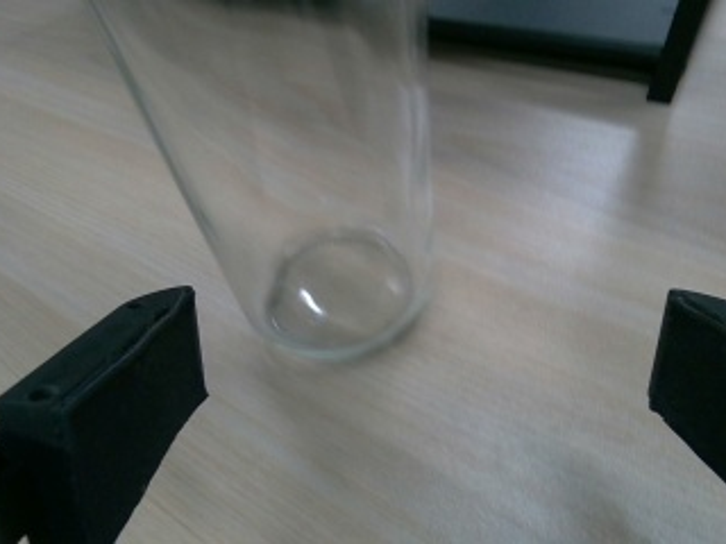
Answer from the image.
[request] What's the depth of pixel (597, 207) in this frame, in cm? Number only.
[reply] 17.7
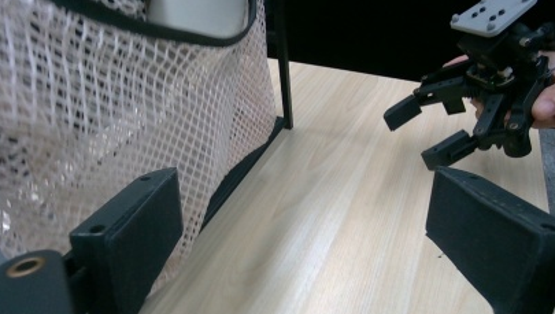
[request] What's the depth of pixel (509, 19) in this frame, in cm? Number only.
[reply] 22.4
